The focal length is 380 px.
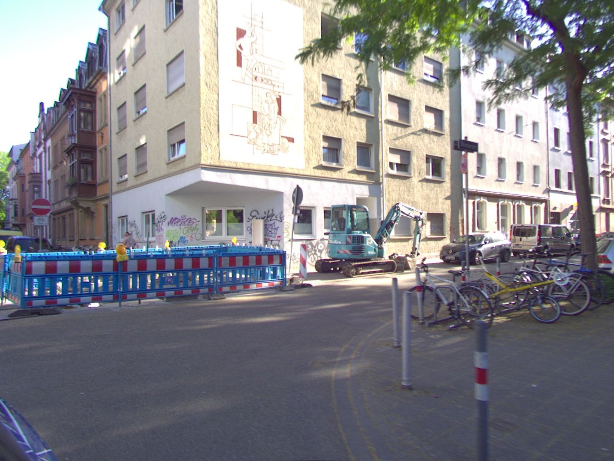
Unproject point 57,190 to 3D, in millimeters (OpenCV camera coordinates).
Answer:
(-23223, -3634, 36224)

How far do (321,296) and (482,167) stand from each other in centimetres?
1872

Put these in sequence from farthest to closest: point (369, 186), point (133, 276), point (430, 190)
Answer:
1. point (430, 190)
2. point (369, 186)
3. point (133, 276)

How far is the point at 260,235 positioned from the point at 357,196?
5253mm

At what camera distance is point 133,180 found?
19603 mm

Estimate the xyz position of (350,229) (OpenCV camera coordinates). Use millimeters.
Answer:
(1624, -36, 14092)

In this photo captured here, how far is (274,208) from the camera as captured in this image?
15742 millimetres

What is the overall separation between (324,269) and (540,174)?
23738 millimetres

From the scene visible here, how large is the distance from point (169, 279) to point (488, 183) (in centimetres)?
2228

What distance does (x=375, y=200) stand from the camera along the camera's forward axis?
18.8 metres

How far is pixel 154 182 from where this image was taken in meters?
17.3

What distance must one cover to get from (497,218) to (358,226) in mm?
15450

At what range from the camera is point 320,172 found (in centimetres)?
1688

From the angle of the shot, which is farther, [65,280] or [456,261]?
[456,261]

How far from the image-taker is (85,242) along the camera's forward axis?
91.8 feet

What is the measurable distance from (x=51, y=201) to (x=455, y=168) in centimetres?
3874

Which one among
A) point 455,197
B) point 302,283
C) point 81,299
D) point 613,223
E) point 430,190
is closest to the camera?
point 81,299

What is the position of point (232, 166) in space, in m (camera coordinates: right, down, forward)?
(-2.78, -2.33, 14.44)

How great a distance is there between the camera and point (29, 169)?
53205 millimetres

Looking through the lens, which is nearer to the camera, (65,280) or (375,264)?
(65,280)

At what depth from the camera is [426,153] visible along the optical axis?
69.8ft

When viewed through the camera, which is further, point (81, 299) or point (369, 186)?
point (369, 186)

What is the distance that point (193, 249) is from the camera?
16.1m
